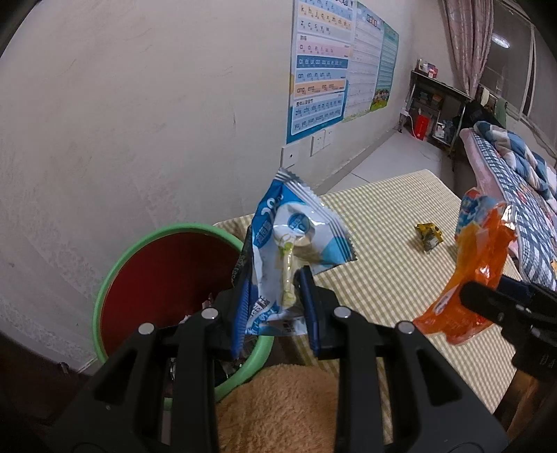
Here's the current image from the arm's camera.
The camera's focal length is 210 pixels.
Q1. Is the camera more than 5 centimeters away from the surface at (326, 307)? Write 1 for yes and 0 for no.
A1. 1

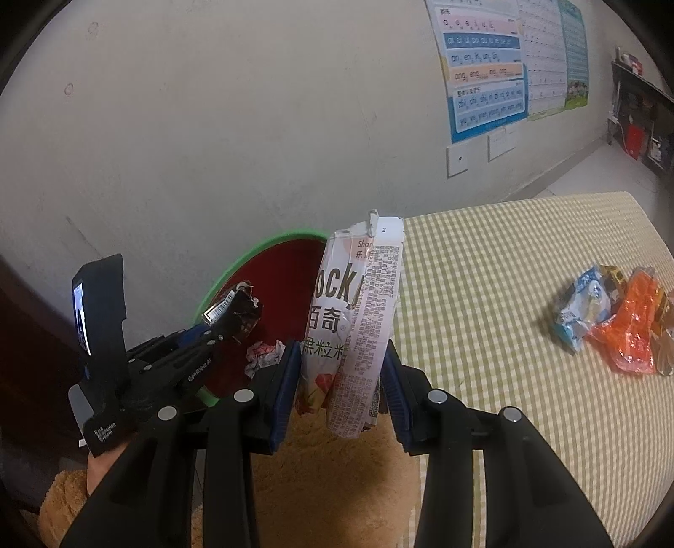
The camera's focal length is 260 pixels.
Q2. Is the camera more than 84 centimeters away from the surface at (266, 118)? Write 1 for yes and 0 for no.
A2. 0

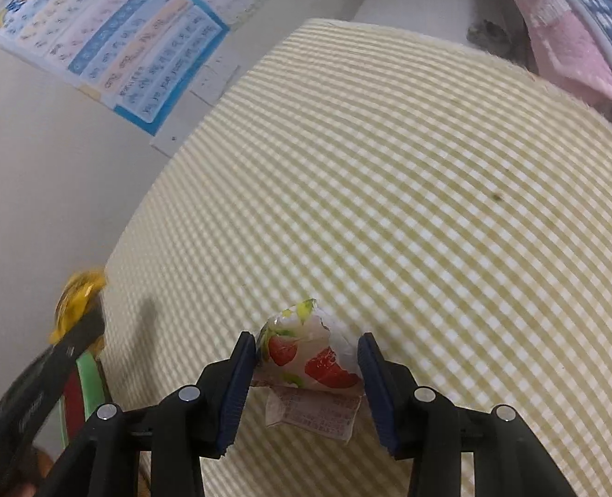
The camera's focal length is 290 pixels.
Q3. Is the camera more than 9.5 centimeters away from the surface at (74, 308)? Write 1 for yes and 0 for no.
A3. 1

